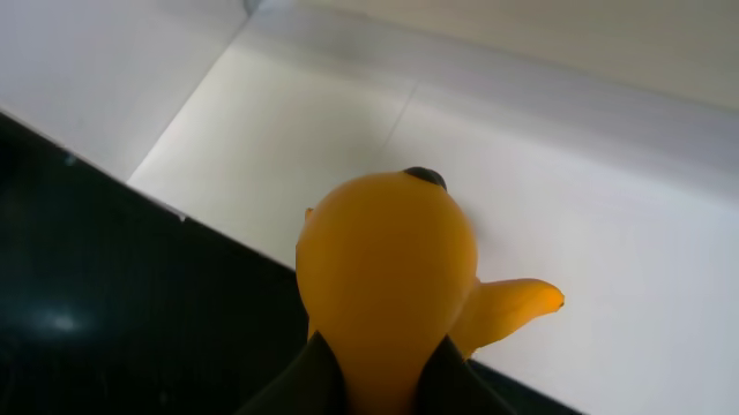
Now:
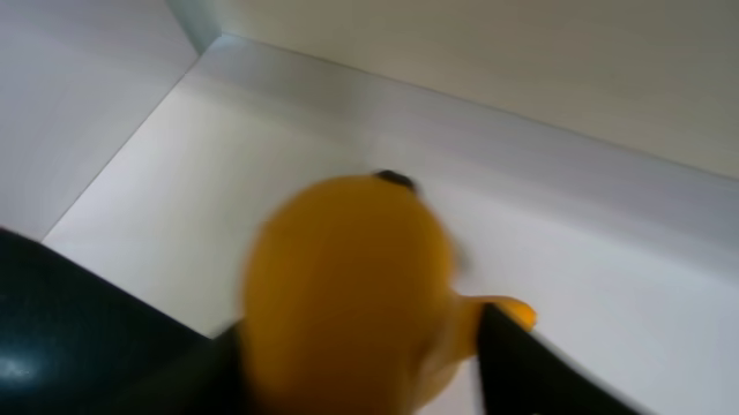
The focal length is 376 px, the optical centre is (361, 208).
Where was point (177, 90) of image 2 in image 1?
[232, 47]
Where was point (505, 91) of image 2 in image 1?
[530, 38]
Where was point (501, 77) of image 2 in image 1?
[527, 25]
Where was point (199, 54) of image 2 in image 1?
[248, 14]
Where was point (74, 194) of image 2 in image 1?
[153, 139]
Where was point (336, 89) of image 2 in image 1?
[375, 42]
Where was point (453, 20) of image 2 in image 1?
out of view
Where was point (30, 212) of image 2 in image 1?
[122, 154]
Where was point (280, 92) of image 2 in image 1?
[324, 47]
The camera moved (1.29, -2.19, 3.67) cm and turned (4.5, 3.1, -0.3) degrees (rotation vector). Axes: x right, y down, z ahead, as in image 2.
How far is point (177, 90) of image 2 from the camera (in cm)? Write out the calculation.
Same point in image 1: (232, 47)
Lens distortion: small
With the camera's turn undone = (232, 47) rotated by (-4.5, -3.1, 0.3) degrees = (214, 77)
Disparity in x = 214 - 177 = 37 px
Pixels from centre = 214 - 361 = -147 px
Depth = (focal length · move right - pixels from centre · move ahead) / disparity = (376 · 1.29 - (-147) · 3.67) / 37 = (485.04 - (-539.49)) / 37 = 1024.53 / 37 = 27.7 cm
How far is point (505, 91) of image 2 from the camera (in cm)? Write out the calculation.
Same point in image 1: (530, 38)
Lens distortion: small
With the camera's turn undone = (530, 38) rotated by (-4.5, -3.1, 0.3) degrees = (502, 76)
Disparity in y = 76 - 91 = -15 px
Pixels from centre = 76 - 208 = -132 px
Depth = (focal length · move down - pixels from centre · move ahead) / disparity = (376 · (-2.19) - (-132) · 3.67) / (-15) = (-823.44 - (-484.44)) / (-15) = -339 / (-15) = 22.6 cm
